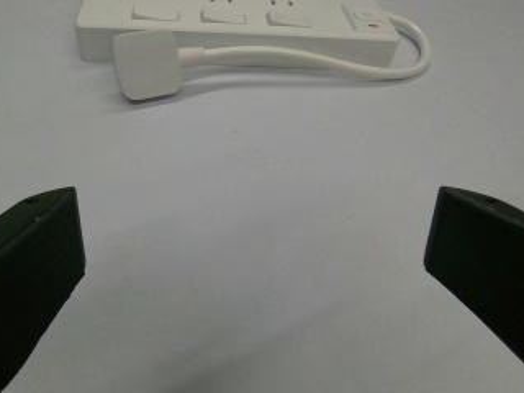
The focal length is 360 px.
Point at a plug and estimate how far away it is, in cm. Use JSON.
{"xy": [144, 49], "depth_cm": 19.7}
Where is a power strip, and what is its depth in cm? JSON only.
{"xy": [343, 28], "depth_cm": 23.8}
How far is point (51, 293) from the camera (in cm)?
7.8
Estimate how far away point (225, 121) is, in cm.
20.9
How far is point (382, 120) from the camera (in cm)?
22.0
